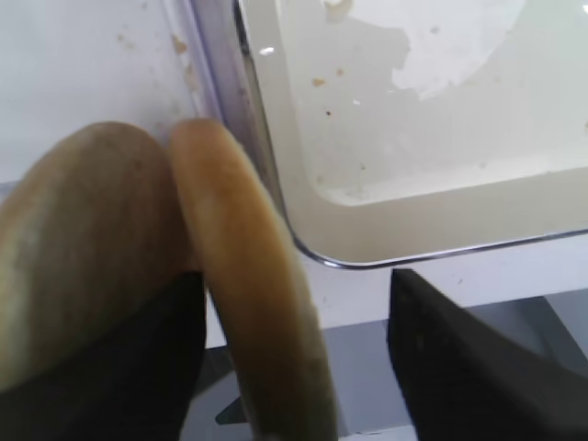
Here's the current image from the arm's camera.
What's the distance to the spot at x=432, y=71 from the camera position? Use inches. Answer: 5.7 inches
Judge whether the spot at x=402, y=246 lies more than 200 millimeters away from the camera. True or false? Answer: false
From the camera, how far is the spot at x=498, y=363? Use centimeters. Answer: 7.3 centimeters
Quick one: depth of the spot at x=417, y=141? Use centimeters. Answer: 15.9 centimeters
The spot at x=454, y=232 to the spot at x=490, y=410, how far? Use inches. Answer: 4.0 inches
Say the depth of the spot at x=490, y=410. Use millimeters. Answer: 64 millimeters
